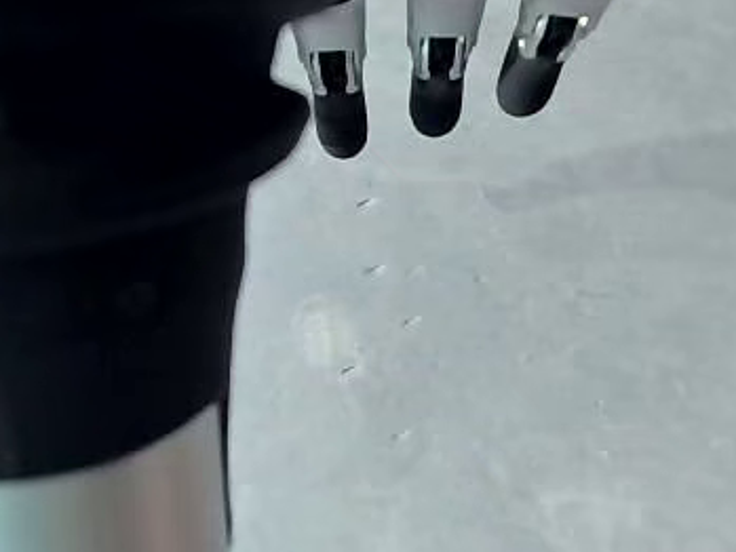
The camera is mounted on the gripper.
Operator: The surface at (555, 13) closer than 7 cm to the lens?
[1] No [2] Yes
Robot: [1] No
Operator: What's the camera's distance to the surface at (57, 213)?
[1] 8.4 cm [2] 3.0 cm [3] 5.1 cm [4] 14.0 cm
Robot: [3] 5.1 cm
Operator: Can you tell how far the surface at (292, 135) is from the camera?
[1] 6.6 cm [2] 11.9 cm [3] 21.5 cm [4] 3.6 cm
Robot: [1] 6.6 cm
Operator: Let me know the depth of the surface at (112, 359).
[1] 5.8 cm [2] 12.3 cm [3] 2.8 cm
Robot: [1] 5.8 cm
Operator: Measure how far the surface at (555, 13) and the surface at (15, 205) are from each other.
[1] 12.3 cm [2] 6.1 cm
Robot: [1] 12.3 cm
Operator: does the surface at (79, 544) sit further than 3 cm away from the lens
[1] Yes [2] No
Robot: [1] Yes
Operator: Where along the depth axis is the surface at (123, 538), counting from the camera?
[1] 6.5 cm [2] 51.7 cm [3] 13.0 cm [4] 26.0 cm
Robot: [1] 6.5 cm
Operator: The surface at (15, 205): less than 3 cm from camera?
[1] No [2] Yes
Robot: [1] No
